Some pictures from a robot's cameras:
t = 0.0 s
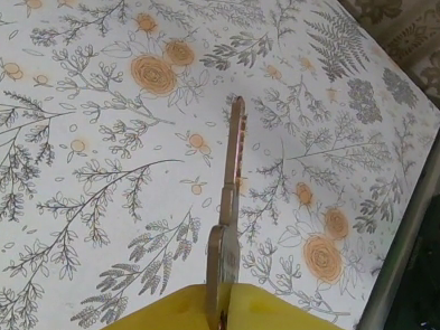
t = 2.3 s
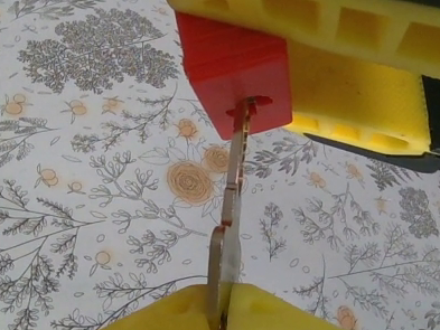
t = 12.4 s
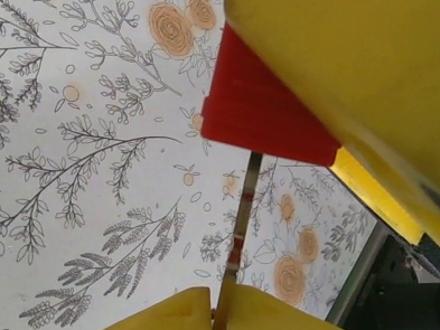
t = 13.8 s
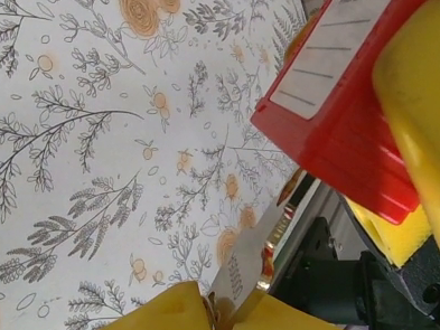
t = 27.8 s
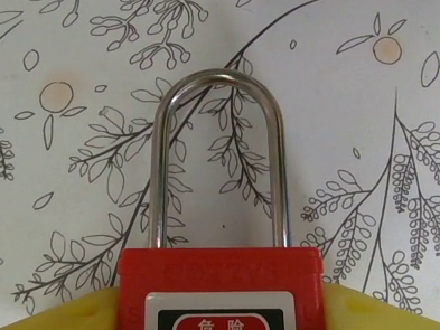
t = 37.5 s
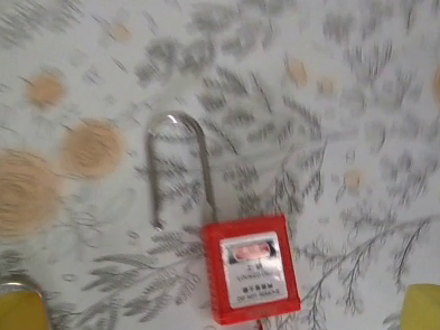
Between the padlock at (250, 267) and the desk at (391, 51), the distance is 6.2 inches.
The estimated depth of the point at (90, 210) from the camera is 8.2 inches.
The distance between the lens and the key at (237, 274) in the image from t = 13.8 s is 3.3 inches.
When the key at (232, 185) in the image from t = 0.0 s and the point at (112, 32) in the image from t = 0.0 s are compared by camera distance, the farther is the point at (112, 32) in the image from t = 0.0 s.
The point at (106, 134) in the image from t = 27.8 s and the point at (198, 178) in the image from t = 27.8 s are 1.0 inches apart.
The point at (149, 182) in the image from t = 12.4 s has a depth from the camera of 10.0 inches.
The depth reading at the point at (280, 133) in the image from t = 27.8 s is 4.2 inches.
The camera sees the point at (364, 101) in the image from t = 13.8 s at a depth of 2.4 inches.
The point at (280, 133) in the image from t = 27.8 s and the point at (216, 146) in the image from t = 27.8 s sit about 0.6 inches from each other.
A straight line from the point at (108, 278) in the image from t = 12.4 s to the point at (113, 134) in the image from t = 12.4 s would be 3.0 inches long.
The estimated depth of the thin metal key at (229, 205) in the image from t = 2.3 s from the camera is 3.5 inches.
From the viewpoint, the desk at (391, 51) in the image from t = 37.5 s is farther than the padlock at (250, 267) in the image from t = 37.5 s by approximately 2.4 inches.
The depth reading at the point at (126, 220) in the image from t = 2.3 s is 12.0 inches.
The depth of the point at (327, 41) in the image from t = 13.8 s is 3.0 inches.
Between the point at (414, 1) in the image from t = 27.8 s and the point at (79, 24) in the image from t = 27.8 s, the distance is 3.7 inches.
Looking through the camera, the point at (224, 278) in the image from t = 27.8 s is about 3.2 inches away.
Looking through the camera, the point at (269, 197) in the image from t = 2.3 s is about 14.9 inches away.
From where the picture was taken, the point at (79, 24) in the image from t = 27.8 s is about 4.7 inches away.
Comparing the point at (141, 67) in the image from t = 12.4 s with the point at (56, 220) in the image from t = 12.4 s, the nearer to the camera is the point at (56, 220) in the image from t = 12.4 s.
